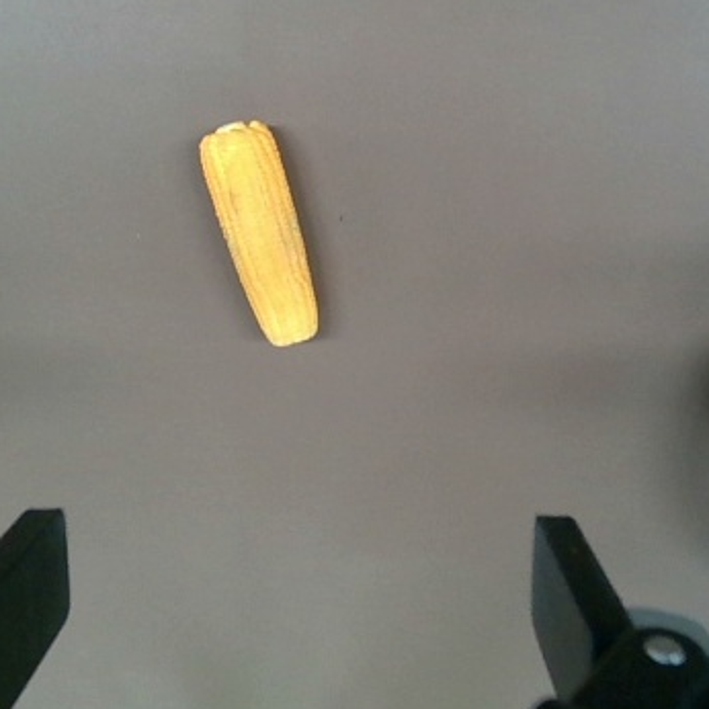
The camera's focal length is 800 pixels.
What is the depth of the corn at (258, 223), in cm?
54.6
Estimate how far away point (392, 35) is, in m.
0.536
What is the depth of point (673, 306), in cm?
57.2
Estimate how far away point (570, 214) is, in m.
0.560
